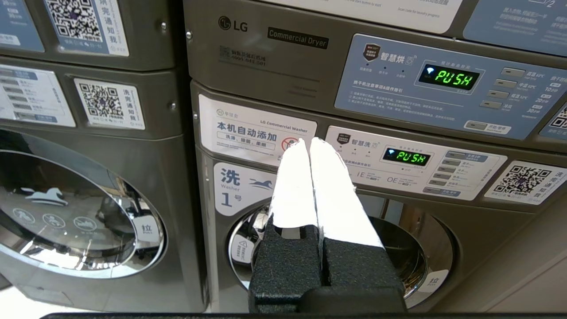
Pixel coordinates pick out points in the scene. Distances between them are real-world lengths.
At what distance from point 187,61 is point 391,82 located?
1.043ft

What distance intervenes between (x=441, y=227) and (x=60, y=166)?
30.79 inches

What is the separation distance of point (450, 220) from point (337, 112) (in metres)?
0.330

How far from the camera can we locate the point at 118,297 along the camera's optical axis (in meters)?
0.953

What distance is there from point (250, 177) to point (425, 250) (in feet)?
1.381

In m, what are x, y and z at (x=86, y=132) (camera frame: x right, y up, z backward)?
(-0.356, 0.050, -0.516)

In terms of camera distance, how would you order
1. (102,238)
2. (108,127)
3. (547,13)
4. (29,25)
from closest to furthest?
(547,13) → (29,25) → (108,127) → (102,238)

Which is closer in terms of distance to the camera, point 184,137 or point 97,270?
point 184,137

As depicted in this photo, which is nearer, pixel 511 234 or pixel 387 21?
pixel 387 21

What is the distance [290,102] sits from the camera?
0.414 metres

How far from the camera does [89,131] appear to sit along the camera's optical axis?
515 mm

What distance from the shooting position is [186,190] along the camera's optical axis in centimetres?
64.5

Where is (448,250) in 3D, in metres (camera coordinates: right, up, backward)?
(0.360, -0.200, -0.629)

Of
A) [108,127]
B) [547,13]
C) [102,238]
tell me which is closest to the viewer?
[547,13]

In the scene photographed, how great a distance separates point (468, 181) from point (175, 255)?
2.341 ft

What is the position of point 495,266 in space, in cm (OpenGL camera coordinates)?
(49.7, -25.1, -67.3)

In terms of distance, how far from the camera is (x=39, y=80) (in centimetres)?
45.0

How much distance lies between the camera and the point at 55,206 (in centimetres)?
67.7

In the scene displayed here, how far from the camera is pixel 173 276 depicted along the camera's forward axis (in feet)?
2.802

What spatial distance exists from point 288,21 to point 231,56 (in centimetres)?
9.0

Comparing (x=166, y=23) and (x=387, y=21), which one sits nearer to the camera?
(x=387, y=21)

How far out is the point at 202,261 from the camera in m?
0.855

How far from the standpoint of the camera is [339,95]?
394mm
